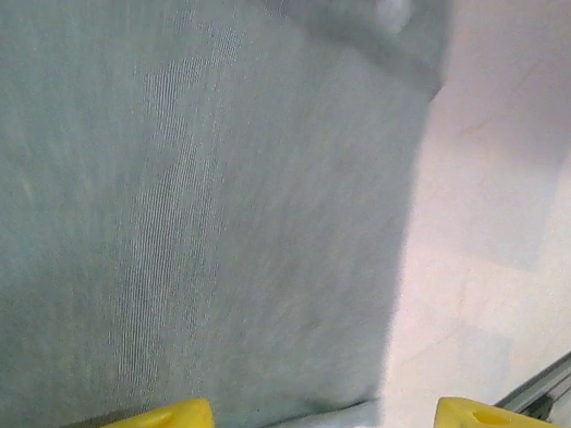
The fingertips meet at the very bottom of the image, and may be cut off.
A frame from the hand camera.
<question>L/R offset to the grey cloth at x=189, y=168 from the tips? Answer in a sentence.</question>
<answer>To line the gripper up with the grey cloth at x=189, y=168, it needs to move 0.037 metres left.</answer>
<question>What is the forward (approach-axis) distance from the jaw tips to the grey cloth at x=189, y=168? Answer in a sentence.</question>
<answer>Looking down the gripper's axis, the fingertips are behind the grey cloth at x=189, y=168 by 0.049 metres.</answer>
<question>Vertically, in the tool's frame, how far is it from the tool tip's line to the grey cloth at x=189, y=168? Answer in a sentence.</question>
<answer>In the wrist view, the vertical jog that puts the tool tip in line with the grey cloth at x=189, y=168 is 0.044 metres up.</answer>
